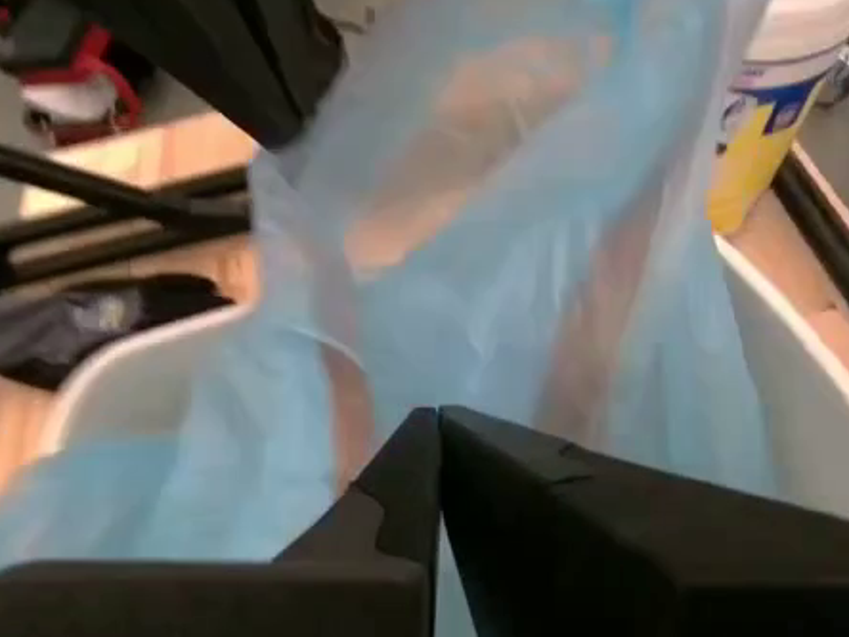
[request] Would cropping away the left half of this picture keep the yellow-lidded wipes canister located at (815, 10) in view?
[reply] yes
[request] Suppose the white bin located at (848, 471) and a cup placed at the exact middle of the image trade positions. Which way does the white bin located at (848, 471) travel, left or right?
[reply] left
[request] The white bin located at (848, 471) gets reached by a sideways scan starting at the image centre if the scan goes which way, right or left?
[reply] right
